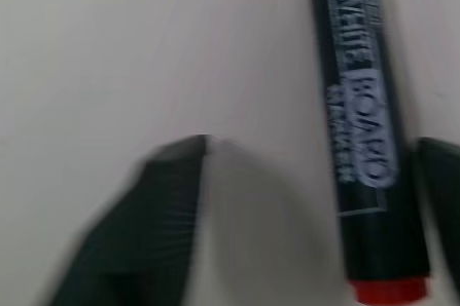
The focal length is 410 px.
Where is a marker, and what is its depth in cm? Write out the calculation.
Pixel: (361, 93)
Opposite edges: (323, 92), (395, 83)
Size in the image = sqrt((395 - 323)^2 + (92 - 83)^2) = 73 px
Physical size ≈ 1.7 cm
Depth = focal length * physical size / size in the image = 410 * 1.7 / 73 = 9.5 cm
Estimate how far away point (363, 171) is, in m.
0.09
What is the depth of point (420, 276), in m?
0.08
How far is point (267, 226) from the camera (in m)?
0.10
